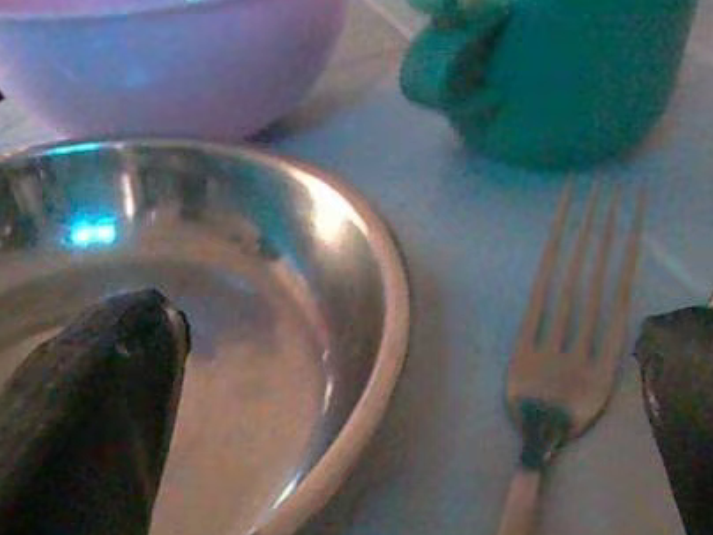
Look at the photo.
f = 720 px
The fork seen at 551,364 sits 6 inches from the camera.
The distance of the spot at 498,122 from the spot at 332,191 is about 3 inches.
Straight-line distance, the fork seen at 551,364 to the spot at 184,25: 5 inches.
The spot at 184,25 is at a depth of 8 inches.
The camera's distance to the spot at 246,444 comes out to 6 inches.
The estimated depth of the spot at 517,251 from the camera is 8 inches.
Looking at the spot at 332,191 and the spot at 600,156, the one further back is the spot at 600,156.
